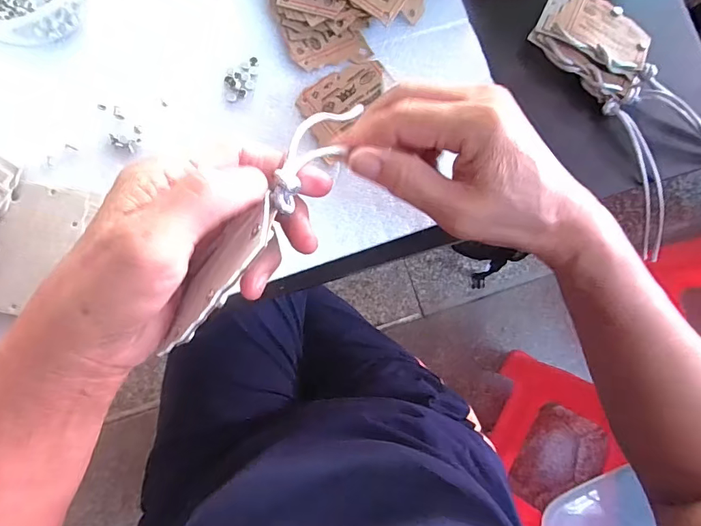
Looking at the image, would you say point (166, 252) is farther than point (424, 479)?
No

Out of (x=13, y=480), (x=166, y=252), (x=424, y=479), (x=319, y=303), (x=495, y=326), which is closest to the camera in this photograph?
(x=166, y=252)

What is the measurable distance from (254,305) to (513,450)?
0.671 metres

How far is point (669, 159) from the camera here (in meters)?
0.354

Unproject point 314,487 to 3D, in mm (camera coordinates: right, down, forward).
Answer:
(-23, 146, 292)

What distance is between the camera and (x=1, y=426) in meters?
0.187

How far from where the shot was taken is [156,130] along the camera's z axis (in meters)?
0.315

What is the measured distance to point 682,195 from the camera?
48.46 inches

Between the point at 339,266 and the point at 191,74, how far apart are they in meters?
0.174

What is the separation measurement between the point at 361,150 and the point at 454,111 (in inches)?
1.97

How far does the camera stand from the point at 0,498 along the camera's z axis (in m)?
0.203

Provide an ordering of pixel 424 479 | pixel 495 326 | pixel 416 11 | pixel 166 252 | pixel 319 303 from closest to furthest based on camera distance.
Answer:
pixel 166 252
pixel 424 479
pixel 416 11
pixel 319 303
pixel 495 326

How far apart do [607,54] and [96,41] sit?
1.211 feet

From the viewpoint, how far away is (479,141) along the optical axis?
207mm

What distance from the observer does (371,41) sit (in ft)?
1.097

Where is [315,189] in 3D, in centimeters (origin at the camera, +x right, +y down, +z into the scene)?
(-1.7, -3.6, 21.9)

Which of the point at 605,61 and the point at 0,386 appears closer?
the point at 0,386

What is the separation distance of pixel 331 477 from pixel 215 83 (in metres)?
0.286

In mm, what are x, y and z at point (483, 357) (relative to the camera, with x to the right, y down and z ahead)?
(320, 228, 1060)

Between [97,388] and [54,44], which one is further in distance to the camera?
[54,44]

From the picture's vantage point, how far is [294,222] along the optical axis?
0.218m

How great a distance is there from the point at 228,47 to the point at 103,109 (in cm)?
9.7

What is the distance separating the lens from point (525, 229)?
0.221 m
